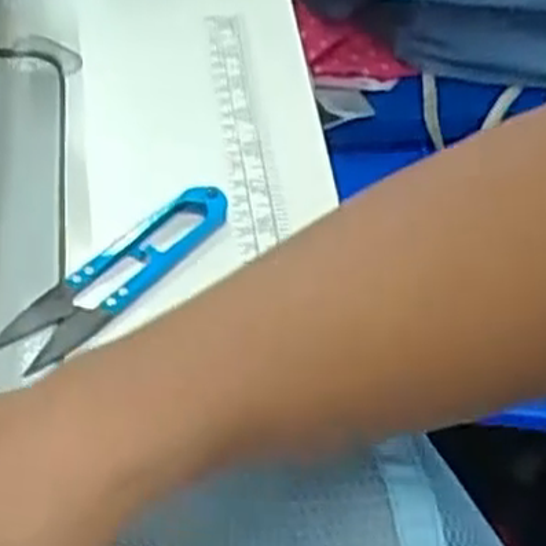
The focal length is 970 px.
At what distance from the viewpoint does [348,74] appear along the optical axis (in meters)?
0.870

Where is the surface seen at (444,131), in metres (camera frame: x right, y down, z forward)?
(0.144, -0.118, 0.882)

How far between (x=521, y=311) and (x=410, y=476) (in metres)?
0.074

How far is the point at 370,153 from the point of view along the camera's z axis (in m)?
0.857

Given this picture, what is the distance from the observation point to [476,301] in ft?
0.949

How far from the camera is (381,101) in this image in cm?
86.5

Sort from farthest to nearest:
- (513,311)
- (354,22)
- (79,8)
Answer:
(354,22), (79,8), (513,311)

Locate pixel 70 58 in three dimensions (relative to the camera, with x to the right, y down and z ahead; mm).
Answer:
(-103, -108, 499)

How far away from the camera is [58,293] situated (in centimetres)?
38.8

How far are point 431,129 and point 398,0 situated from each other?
0.358 ft

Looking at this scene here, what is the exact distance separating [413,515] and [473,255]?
9.1cm

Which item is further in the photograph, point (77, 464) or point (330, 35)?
point (330, 35)

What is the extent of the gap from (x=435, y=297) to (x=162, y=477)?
97 millimetres

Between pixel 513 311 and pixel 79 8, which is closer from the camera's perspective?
pixel 513 311

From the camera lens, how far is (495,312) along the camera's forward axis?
0.956ft

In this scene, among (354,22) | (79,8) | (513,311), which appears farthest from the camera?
(354,22)

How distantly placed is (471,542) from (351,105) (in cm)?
55.9

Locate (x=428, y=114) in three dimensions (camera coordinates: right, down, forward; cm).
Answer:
(13.0, -13.2, 87.8)

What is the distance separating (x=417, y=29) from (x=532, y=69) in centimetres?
10.7

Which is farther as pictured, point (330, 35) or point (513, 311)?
point (330, 35)

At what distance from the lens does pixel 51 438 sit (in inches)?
9.29

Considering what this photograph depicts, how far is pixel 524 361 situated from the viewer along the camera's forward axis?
30.6 centimetres

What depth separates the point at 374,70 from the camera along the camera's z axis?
34.73 inches
